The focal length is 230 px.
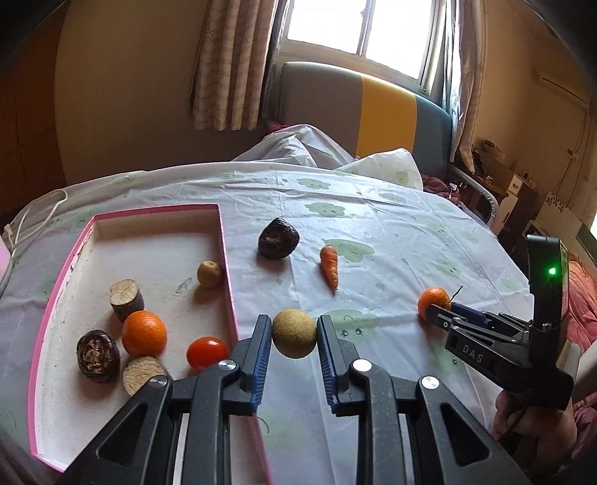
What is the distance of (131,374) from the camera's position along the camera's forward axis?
4.41 inches

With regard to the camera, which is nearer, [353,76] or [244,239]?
[244,239]

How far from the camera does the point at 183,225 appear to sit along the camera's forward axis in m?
0.271

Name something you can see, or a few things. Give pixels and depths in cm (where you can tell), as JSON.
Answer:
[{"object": "round yellowish-tan fruit", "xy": [294, 332], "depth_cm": 11.2}, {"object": "dark wrinkled fruit", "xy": [98, 356]}, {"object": "small yellow fruit", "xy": [210, 273], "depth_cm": 20.2}, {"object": "red tomato", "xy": [206, 352], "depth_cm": 14.3}]

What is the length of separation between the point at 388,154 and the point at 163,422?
31.84 inches

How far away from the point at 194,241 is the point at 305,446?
0.242 m

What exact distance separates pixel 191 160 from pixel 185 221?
41.49 inches

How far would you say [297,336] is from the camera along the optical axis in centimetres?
11.1

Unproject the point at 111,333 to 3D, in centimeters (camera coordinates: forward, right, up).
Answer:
(14.9, -16.3, -6.5)

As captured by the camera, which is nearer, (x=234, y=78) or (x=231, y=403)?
(x=231, y=403)

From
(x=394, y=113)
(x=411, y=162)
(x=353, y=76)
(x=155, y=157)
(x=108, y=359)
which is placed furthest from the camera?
(x=155, y=157)

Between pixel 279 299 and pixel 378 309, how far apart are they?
106mm

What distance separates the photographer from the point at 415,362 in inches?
7.22

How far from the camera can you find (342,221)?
352 mm

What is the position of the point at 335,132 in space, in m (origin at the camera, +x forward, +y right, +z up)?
(0.960, 0.198, 0.609)

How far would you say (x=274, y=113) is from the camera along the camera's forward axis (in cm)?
97.3

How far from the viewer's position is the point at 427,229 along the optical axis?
1.273ft

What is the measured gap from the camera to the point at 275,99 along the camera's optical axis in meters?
0.928
